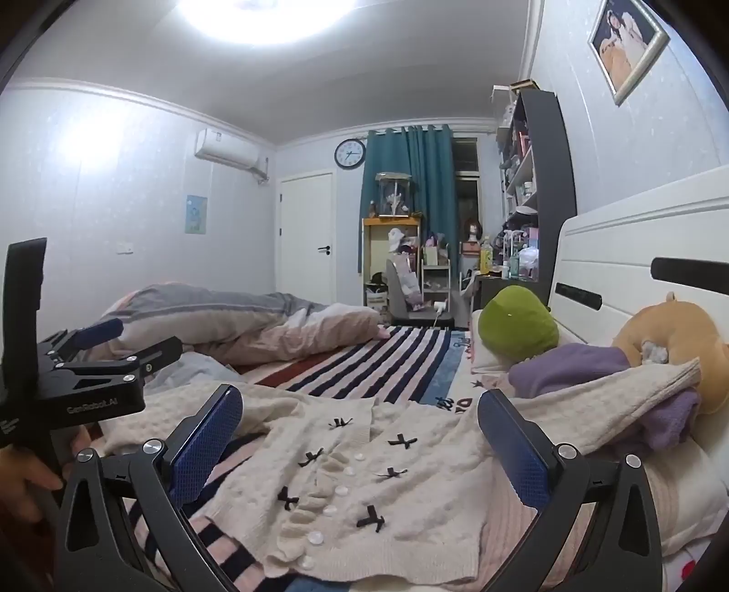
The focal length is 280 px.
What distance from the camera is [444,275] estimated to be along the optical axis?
291.5 cm

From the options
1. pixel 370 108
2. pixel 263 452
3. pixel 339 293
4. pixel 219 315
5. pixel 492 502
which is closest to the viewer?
pixel 492 502

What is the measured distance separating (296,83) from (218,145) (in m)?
1.118

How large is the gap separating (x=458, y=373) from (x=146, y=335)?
3.157 ft

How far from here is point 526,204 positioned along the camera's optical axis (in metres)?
1.532

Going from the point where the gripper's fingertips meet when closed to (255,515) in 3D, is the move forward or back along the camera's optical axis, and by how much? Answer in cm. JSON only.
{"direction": "forward", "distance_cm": 16.8}

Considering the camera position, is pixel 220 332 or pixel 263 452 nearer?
pixel 263 452

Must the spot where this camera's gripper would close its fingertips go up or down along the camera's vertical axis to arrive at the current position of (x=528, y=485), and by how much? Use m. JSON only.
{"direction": "down", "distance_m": 0.021}

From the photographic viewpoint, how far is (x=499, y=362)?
2.827ft

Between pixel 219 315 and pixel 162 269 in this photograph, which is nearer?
pixel 219 315

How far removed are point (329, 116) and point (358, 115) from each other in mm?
354

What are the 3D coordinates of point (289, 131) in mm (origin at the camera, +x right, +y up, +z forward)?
(-915, 2357, 3128)

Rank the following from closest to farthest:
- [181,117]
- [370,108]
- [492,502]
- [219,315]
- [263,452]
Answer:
[492,502], [263,452], [219,315], [181,117], [370,108]

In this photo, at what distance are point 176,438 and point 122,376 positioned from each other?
0.082 m

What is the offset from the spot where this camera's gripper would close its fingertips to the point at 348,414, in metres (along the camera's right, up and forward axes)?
(-0.022, -0.211, 0.500)

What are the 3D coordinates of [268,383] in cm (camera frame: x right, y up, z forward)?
(-27.7, -23.3, 82.1)

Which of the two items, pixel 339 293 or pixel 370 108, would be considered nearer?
pixel 370 108

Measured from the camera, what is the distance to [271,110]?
98.90 inches

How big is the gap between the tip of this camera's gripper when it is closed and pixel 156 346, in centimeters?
14.7

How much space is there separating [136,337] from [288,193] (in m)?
3.547

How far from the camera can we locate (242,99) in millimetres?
2161

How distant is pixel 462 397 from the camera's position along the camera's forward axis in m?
0.732

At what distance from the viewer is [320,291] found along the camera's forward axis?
144.38 inches

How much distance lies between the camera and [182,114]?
2018mm

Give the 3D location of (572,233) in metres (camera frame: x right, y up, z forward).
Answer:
(1.024, 0.359, 1.012)

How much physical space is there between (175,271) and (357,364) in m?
2.362

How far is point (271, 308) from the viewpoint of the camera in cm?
103.0
